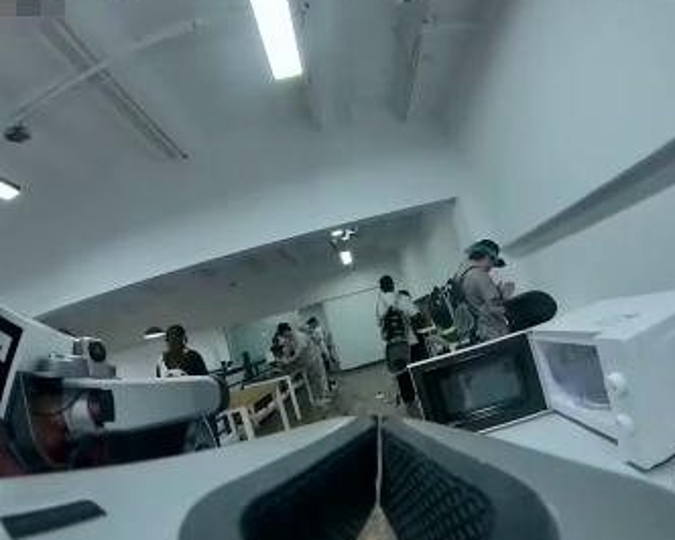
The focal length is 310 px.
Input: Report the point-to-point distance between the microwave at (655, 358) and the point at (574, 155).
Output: 5 feet
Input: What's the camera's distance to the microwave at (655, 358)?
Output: 1 foot
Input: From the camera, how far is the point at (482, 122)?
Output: 8 feet
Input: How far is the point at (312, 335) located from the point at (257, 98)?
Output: 11 feet
